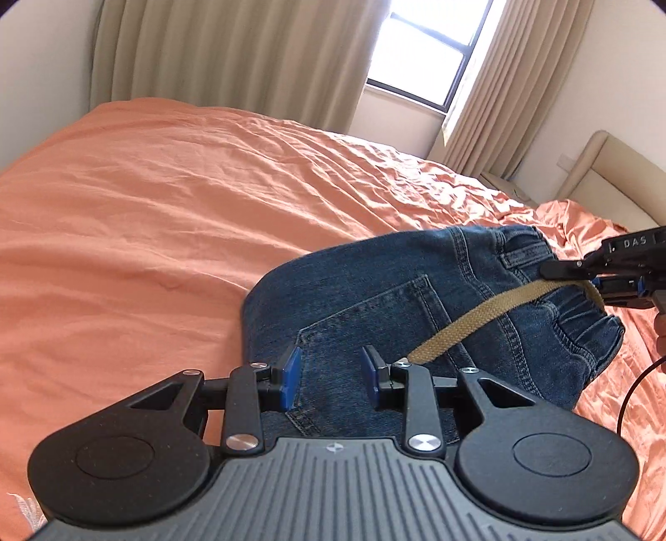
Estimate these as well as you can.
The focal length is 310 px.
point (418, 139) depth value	62 in.
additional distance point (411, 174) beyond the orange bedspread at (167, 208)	16 in.
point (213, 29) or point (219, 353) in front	Point (219, 353).
